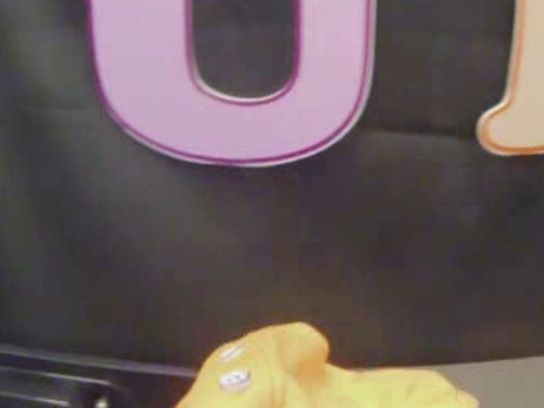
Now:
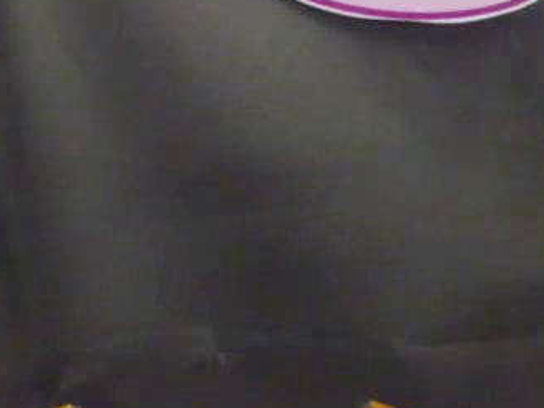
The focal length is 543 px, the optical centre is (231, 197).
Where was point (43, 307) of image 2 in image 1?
[19, 296]
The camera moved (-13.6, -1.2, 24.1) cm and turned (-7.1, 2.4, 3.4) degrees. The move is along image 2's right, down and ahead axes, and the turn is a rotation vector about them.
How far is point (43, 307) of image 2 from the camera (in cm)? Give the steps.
Same point in image 1: (19, 296)
Lens distortion: too large to triangulate
Estimated depth ~ 33.7 cm
